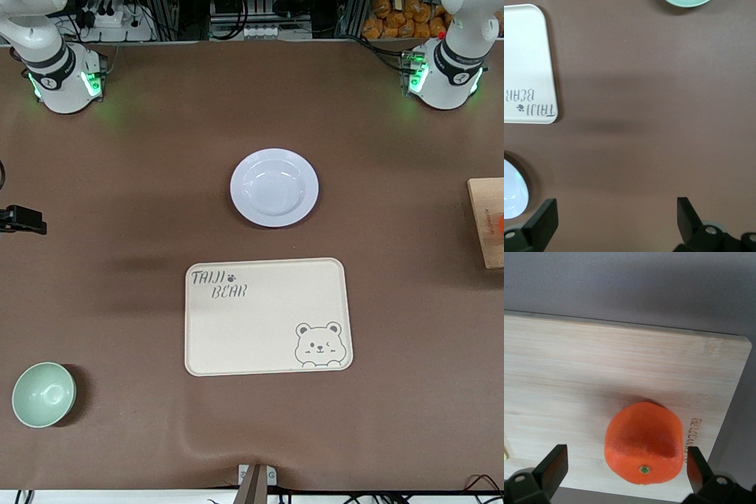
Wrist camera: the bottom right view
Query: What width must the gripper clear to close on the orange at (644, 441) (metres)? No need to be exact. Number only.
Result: 0.07
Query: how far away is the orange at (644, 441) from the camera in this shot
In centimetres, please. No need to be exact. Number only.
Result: 16
